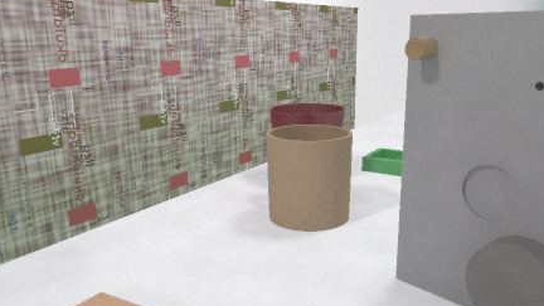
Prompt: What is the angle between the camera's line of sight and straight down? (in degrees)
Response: 76

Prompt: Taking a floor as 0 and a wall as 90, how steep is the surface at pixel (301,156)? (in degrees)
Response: 90

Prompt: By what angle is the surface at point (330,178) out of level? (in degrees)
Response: 89

